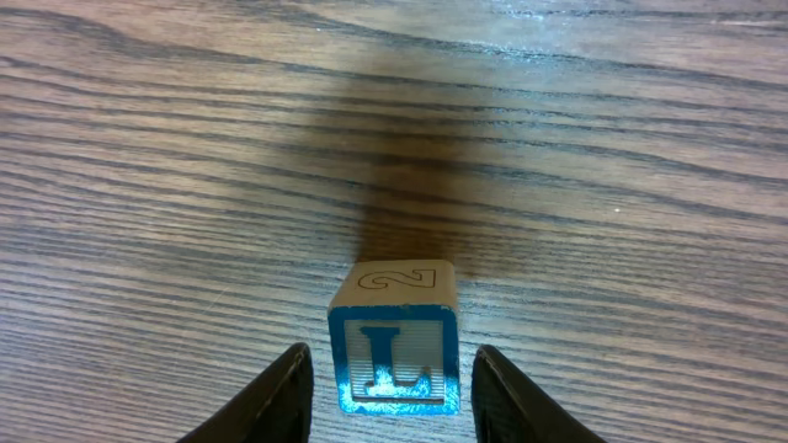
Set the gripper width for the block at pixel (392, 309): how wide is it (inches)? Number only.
1.1

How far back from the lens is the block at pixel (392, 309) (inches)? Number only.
3.5

